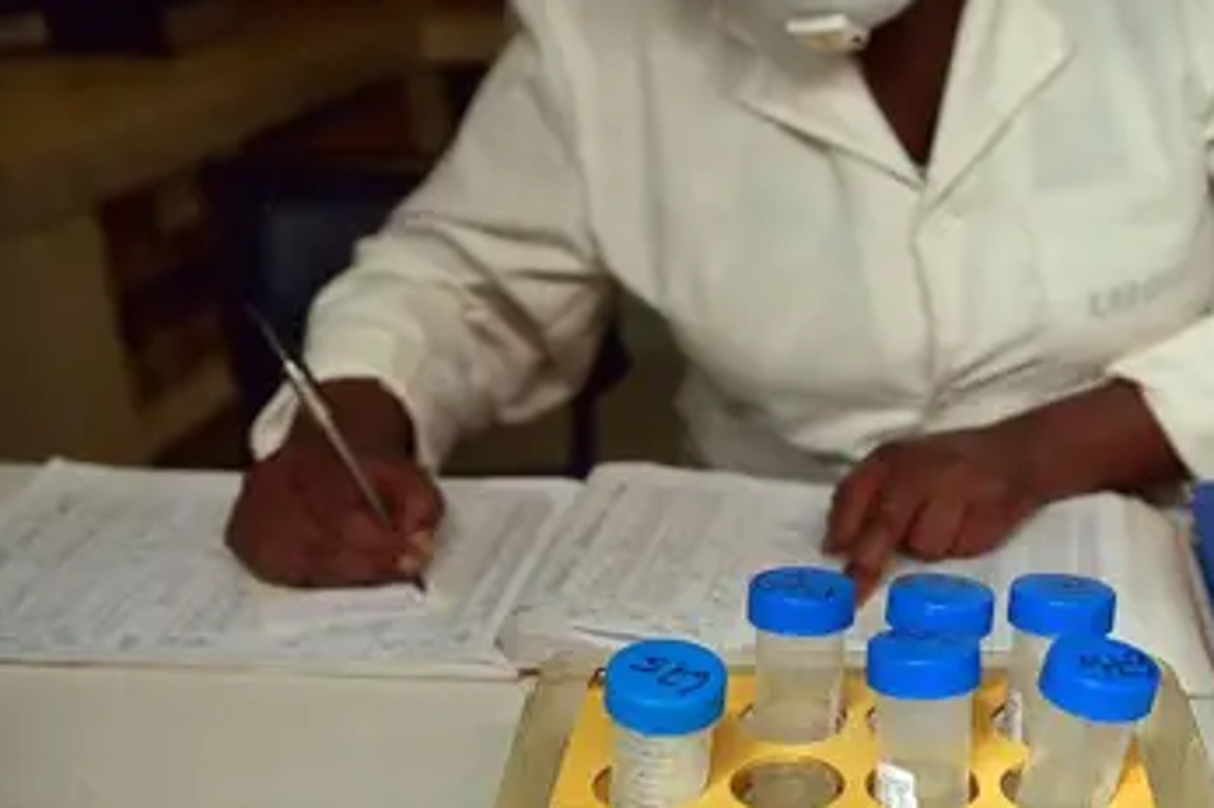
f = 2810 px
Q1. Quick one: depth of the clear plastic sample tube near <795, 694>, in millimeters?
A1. 835 millimeters, roughly.

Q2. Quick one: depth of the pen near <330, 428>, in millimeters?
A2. 1006 millimeters, roughly.

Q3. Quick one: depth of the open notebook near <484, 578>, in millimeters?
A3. 988 millimeters, roughly.

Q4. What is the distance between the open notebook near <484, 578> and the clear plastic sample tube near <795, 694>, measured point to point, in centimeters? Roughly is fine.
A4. 19 centimeters or so.

